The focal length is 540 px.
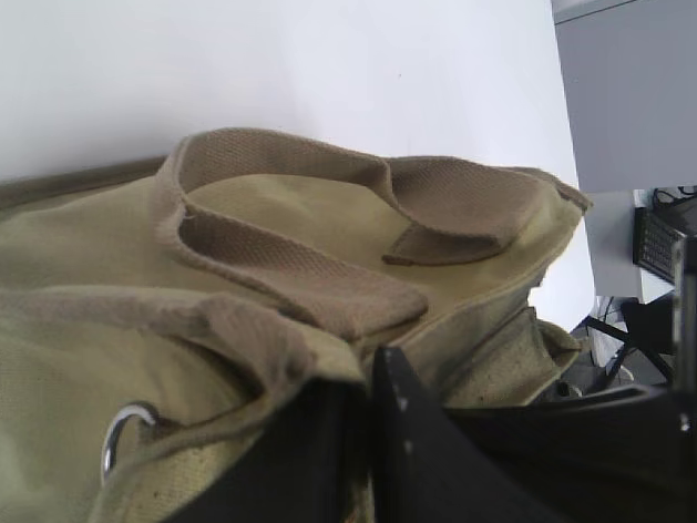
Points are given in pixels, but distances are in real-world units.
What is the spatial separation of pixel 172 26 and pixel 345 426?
9.09 inches

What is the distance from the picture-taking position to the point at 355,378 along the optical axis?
99 mm

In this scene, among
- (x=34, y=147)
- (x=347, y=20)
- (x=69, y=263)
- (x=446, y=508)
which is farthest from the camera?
(x=347, y=20)

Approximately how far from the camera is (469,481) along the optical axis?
71mm

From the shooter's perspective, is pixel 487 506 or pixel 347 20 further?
pixel 347 20

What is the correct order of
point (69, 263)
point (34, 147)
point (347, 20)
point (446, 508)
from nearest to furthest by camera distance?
point (446, 508), point (69, 263), point (34, 147), point (347, 20)

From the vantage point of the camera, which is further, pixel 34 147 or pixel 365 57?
pixel 365 57

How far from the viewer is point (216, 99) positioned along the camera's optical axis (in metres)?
0.273

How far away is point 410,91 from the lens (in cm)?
35.8

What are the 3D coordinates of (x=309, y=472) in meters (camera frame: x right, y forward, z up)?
(-0.005, 0.073, -0.028)

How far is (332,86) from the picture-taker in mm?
317

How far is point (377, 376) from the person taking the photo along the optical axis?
4.03 inches

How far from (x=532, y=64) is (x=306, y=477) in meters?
0.453

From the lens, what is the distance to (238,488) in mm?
69

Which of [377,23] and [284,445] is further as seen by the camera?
[377,23]

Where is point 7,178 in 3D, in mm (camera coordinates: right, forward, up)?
(-139, 223, 34)

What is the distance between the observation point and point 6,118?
0.220 m

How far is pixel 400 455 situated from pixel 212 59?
24.3 cm

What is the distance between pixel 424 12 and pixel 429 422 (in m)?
0.334

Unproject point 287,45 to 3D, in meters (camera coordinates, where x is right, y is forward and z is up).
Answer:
(-0.033, 0.296, 0.118)

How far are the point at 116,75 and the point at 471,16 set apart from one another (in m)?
0.260

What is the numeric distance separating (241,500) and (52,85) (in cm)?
22.2

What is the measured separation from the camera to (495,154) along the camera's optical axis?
42.7cm
